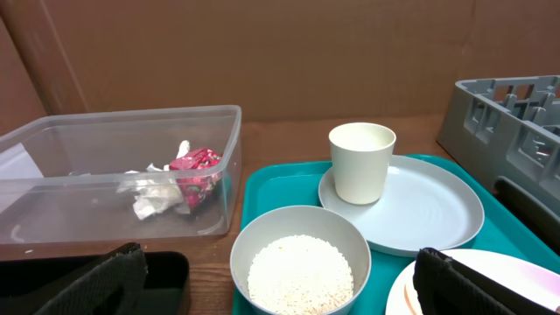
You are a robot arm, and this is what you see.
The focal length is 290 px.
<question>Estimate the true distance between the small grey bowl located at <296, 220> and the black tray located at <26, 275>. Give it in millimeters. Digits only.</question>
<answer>261</answer>
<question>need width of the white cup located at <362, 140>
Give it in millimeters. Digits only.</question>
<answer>63</answer>
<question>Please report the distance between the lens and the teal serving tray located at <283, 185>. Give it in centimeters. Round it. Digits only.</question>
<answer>41</answer>
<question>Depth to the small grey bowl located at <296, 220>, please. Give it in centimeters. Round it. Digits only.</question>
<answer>30</answer>
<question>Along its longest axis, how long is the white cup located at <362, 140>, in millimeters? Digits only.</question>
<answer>101</answer>
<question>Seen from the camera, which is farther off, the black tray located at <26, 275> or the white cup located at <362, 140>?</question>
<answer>white cup</answer>
